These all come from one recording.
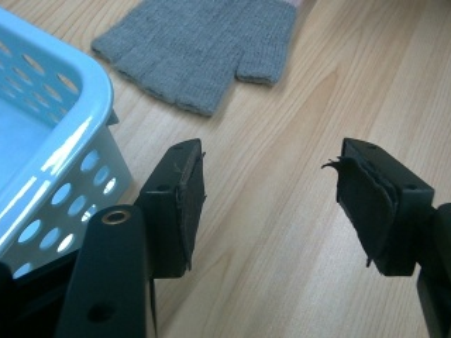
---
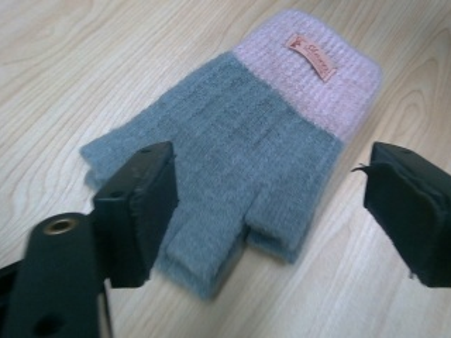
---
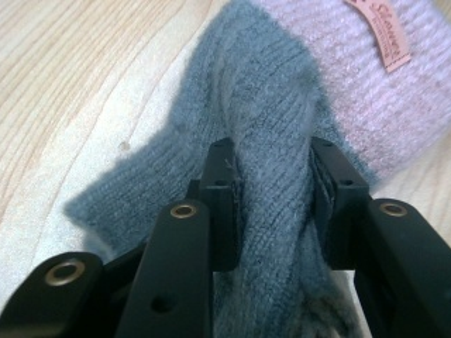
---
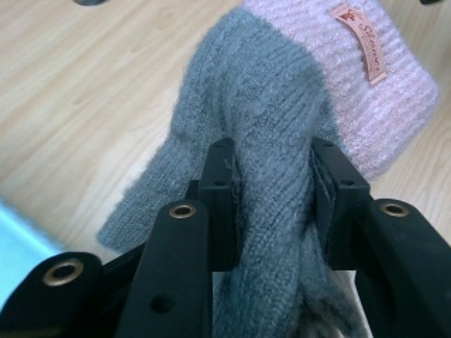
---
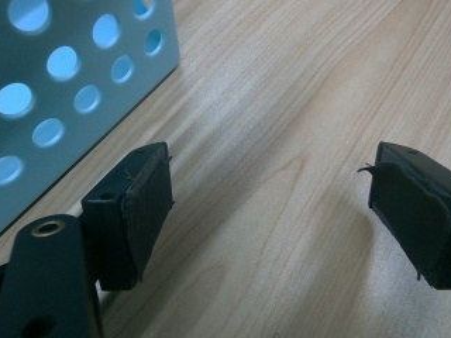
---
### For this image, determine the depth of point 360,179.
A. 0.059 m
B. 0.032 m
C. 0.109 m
C. 0.109 m

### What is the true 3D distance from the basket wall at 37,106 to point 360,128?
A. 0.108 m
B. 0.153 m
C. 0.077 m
A. 0.108 m

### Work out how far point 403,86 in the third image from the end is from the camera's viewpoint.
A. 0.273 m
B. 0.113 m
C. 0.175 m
B. 0.113 m

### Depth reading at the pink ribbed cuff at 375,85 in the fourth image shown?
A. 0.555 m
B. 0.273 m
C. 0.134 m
C. 0.134 m

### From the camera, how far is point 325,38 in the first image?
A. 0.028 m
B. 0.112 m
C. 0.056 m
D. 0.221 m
D. 0.221 m

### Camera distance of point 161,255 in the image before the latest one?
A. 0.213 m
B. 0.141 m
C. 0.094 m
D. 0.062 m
D. 0.062 m

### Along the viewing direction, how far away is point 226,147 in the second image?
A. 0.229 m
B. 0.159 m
B. 0.159 m

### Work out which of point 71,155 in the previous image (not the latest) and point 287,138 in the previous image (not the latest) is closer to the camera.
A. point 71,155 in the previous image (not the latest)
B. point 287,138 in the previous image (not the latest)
B. point 287,138 in the previous image (not the latest)

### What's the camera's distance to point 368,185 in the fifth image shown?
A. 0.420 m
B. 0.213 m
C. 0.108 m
C. 0.108 m

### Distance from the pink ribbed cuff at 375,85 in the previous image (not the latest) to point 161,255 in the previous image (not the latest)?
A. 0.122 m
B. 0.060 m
A. 0.122 m

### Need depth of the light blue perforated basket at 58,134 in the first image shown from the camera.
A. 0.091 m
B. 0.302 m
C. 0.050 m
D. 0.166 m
A. 0.091 m

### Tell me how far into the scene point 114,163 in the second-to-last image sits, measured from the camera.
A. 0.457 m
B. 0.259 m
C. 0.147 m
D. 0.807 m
B. 0.259 m

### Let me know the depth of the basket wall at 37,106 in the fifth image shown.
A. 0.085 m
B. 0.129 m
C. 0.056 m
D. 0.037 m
A. 0.085 m

